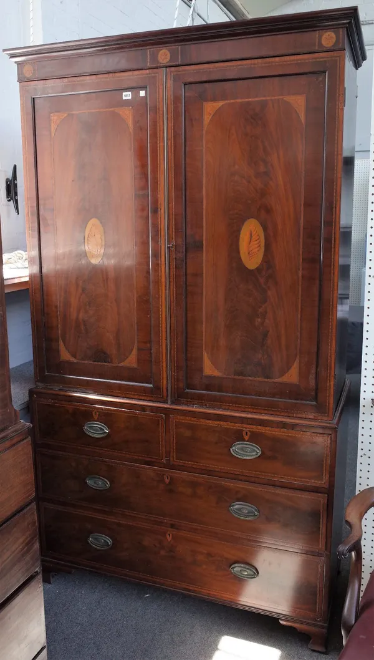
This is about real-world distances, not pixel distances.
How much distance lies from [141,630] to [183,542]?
0.34 metres

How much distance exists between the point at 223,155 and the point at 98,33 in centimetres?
141

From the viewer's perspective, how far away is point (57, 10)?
7.98ft

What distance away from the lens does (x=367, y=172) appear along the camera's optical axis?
419 centimetres

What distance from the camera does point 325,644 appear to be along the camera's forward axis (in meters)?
1.92

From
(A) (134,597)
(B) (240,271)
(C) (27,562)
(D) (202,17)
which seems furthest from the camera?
(D) (202,17)

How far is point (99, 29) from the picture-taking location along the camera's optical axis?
8.96 ft

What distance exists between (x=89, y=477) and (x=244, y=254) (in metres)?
1.07

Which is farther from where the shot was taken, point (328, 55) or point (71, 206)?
point (71, 206)

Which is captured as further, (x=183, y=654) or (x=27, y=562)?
(x=183, y=654)

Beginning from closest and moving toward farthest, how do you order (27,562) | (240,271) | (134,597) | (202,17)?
(27,562) < (240,271) < (134,597) < (202,17)

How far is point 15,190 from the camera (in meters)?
2.44

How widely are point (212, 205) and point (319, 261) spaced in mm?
397

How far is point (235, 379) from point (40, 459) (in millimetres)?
915

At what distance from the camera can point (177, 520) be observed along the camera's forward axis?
6.75ft

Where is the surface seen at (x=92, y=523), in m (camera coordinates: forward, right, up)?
(2.22, -0.38, -0.77)

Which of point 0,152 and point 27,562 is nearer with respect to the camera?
point 27,562

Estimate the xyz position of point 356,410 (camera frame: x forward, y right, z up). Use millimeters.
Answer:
(4277, 1309, -622)

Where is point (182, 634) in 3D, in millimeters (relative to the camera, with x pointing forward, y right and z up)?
(1999, -17, -1097)

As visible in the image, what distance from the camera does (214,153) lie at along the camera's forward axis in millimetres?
1801

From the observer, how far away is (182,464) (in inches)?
79.3

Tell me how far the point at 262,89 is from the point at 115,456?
4.55 ft

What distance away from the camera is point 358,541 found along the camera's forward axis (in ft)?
4.09
